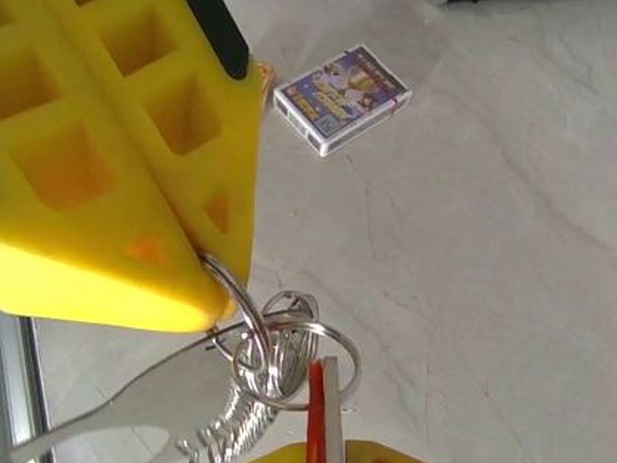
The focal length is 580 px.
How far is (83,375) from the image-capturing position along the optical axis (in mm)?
335

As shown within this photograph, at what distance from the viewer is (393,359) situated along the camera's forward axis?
1.190 feet

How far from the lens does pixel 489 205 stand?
426 millimetres

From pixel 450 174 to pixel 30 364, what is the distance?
1.018ft

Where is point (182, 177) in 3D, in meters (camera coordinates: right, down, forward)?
(-0.018, -0.008, 0.084)

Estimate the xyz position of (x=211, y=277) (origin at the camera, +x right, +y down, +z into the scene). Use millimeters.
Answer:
(-14, 7, 85)

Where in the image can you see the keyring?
(220, 412)

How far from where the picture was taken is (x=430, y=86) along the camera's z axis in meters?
0.474

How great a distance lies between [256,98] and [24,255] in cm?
4.1

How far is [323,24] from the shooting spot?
492 mm

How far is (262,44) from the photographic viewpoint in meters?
0.473

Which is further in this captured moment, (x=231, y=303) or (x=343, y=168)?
(x=343, y=168)

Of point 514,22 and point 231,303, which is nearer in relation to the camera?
point 231,303

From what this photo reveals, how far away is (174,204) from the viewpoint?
83 mm

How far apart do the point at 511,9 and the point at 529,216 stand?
0.715ft

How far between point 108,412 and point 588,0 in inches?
21.46

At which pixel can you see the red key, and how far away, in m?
[322,443], 0.069 m

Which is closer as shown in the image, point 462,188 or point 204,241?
point 204,241

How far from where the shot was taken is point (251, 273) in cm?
37.8
